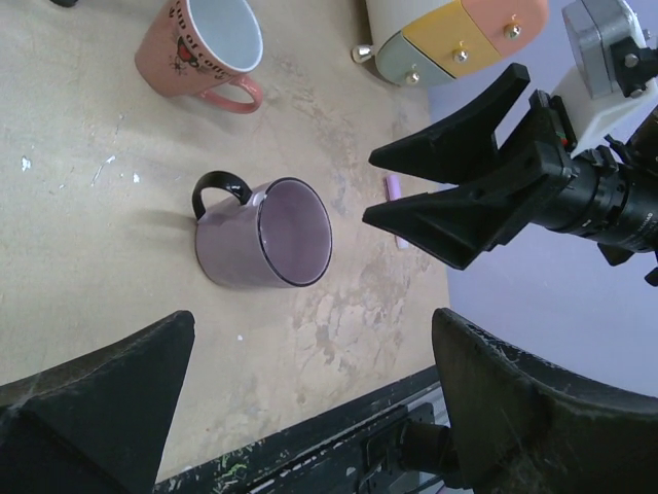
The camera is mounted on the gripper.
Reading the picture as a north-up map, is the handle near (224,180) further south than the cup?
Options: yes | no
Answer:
yes
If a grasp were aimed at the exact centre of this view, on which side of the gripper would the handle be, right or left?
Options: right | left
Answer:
left
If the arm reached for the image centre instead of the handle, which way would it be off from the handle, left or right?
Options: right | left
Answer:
right
